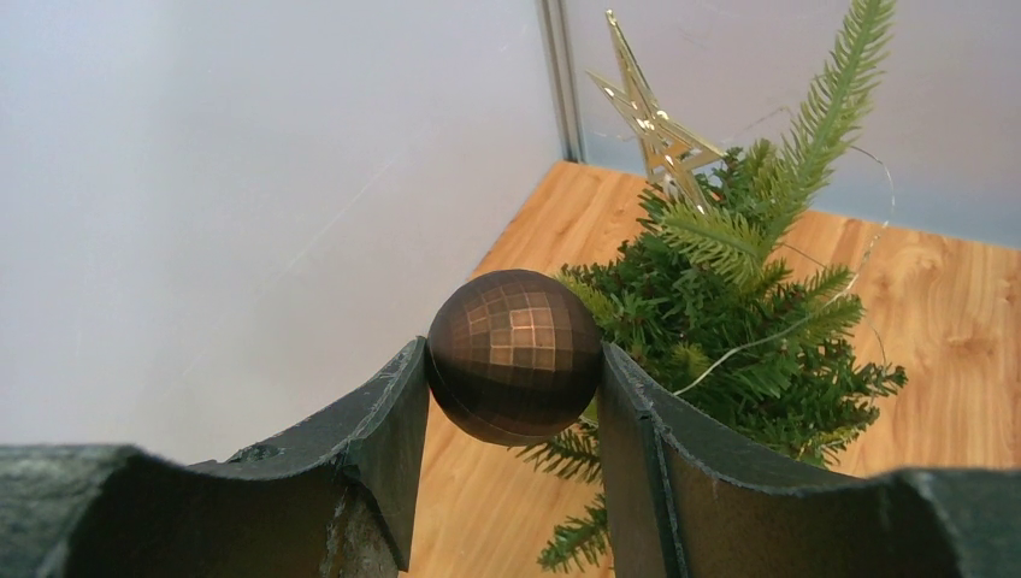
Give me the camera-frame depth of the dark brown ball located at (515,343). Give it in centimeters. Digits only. 12.5
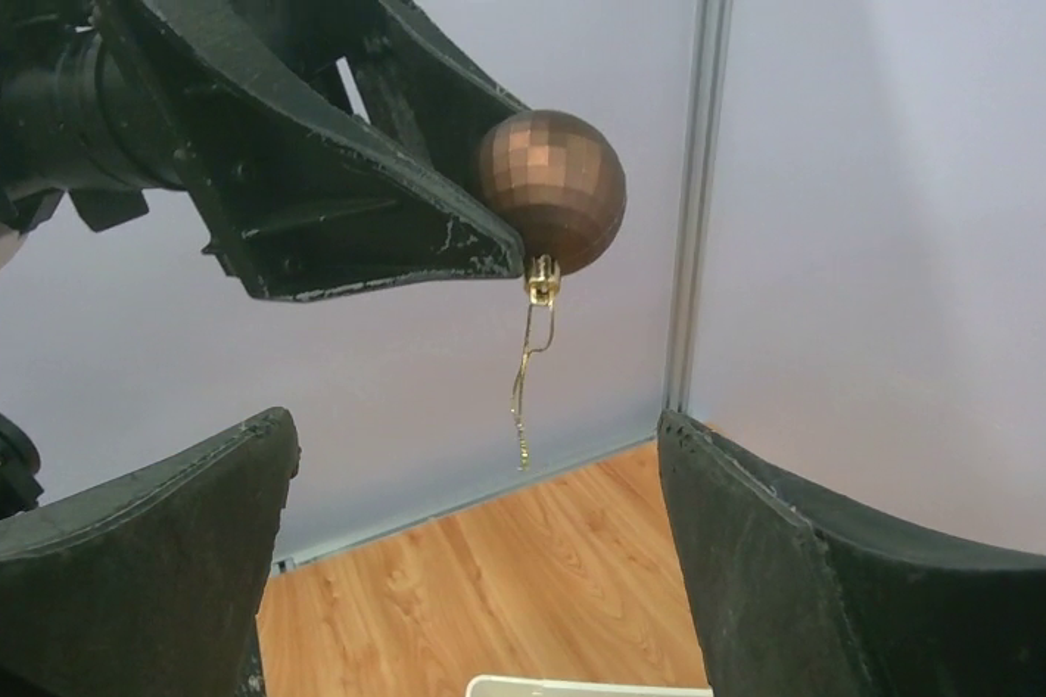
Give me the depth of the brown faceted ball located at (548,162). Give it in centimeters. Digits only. 16.4
